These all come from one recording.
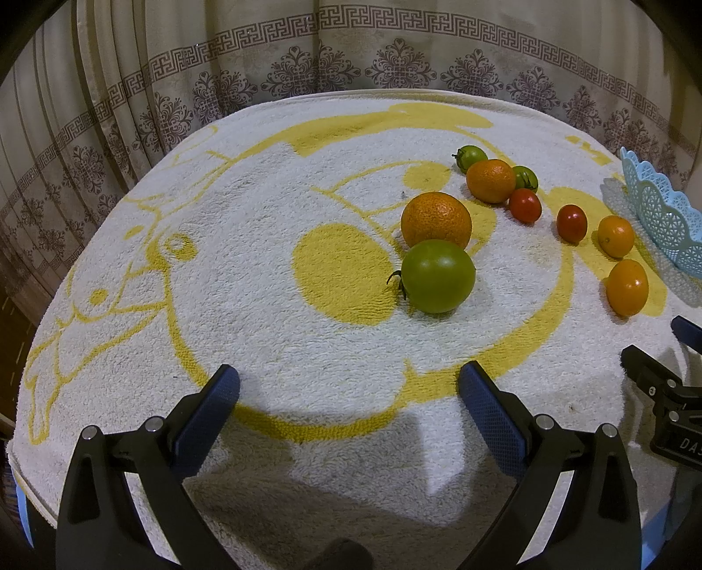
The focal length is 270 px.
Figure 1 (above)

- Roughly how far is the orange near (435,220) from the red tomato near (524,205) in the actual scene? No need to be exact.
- 9 centimetres.
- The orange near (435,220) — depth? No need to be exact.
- 12 centimetres.
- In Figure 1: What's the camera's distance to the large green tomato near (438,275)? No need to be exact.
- 11 centimetres.
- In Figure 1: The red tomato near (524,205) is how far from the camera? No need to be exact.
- 16 centimetres.
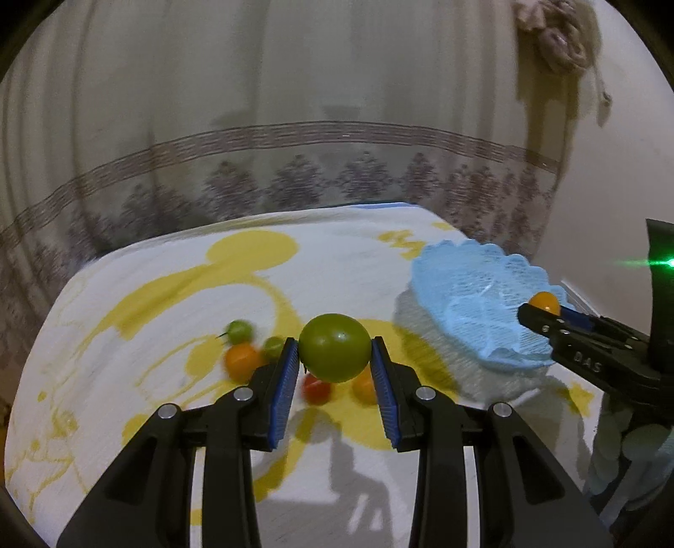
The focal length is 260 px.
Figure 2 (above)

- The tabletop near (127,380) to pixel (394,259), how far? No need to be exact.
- 39 centimetres.
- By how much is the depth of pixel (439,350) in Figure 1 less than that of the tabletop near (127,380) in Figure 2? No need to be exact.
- 8 centimetres.
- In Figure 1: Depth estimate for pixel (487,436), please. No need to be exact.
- 8 centimetres.
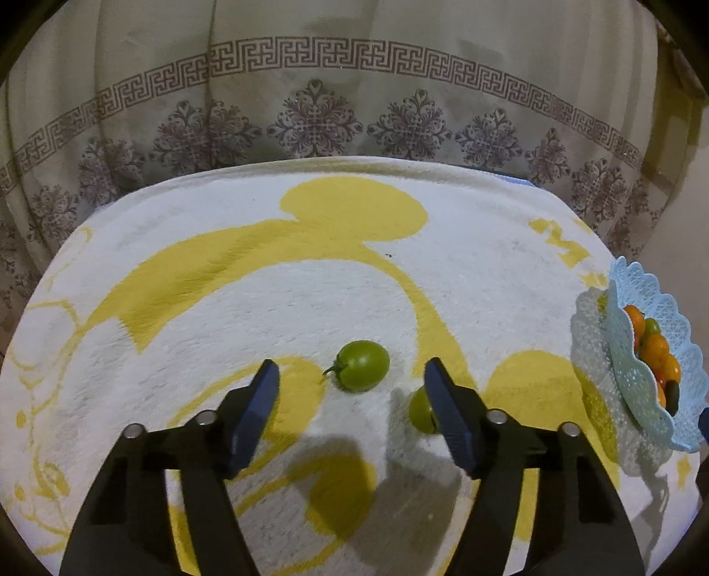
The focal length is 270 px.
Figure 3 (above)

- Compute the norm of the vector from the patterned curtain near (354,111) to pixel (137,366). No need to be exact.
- 40 centimetres.
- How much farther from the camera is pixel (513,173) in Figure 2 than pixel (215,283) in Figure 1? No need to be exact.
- 56 centimetres.
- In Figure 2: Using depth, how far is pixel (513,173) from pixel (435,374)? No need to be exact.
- 85 centimetres.
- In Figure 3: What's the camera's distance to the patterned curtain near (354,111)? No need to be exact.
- 34 centimetres.
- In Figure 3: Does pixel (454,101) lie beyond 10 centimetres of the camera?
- Yes.
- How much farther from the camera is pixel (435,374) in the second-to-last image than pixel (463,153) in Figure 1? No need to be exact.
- 4 centimetres.
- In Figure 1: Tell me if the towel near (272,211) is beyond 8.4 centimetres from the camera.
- Yes.
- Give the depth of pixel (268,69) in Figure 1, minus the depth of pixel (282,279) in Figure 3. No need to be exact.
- 17 centimetres.
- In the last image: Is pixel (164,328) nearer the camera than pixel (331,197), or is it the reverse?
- Pixel (164,328).
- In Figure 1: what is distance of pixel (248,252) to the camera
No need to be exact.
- 16 centimetres.
